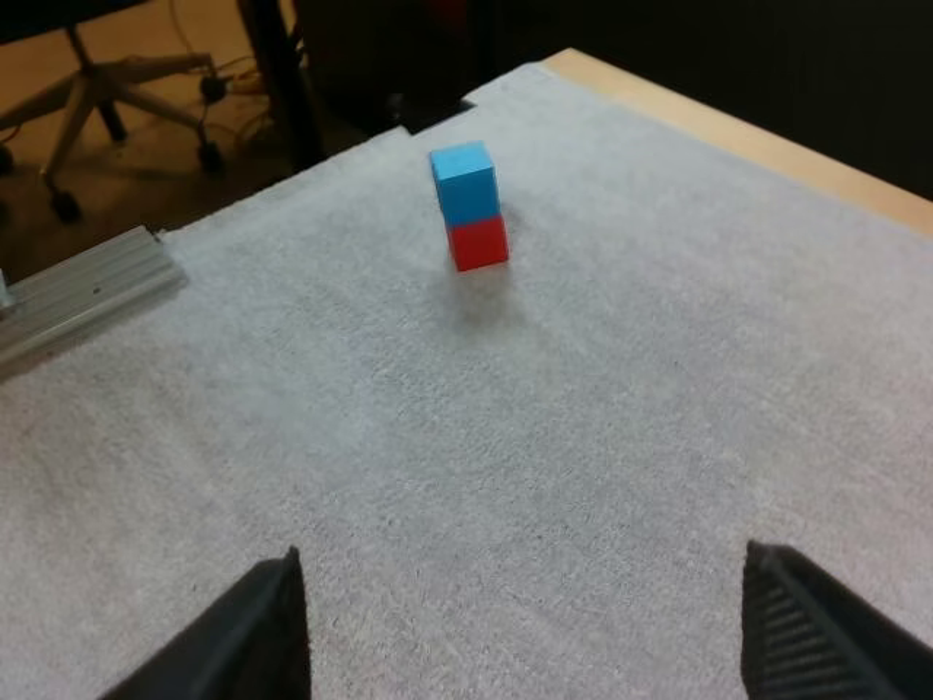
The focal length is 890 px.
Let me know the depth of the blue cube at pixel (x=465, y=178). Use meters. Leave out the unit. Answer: 0.595
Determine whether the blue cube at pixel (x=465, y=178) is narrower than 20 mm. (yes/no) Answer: No
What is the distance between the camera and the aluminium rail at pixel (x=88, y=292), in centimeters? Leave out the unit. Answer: 66.7
